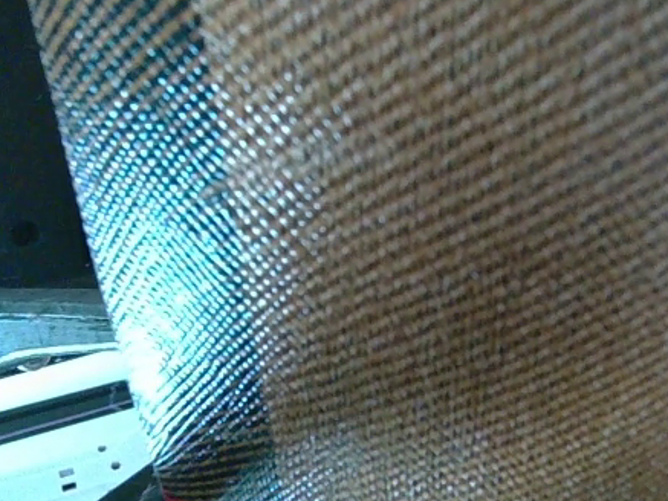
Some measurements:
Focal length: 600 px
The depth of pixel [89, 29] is 6cm.
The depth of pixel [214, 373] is 7cm.
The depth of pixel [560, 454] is 6cm.
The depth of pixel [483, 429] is 6cm.
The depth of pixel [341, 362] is 6cm.
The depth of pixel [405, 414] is 6cm.
